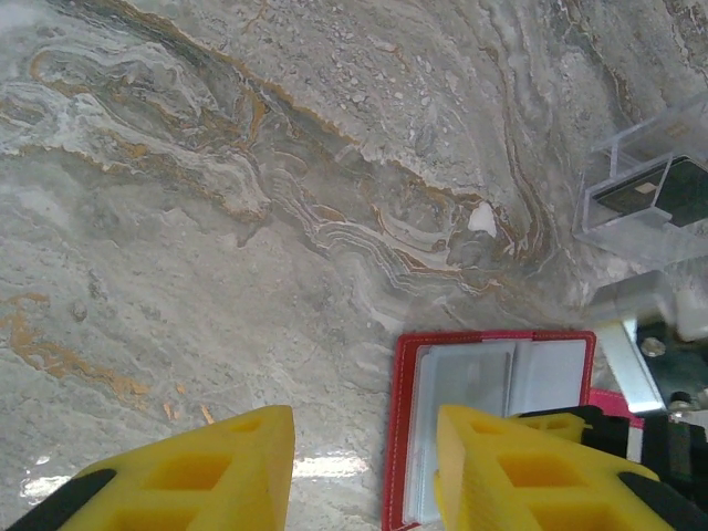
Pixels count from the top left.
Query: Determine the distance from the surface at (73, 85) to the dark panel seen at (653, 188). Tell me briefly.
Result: Around 30 centimetres, point to point.
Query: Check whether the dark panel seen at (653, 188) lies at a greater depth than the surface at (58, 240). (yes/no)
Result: Yes
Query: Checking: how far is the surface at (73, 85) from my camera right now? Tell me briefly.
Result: I'd say 15 centimetres.
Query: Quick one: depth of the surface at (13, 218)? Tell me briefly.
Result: 14 centimetres or so.
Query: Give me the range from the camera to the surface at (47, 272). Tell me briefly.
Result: About 15 centimetres from the camera.
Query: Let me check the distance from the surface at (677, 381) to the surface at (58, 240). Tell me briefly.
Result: It comes to 21 centimetres.
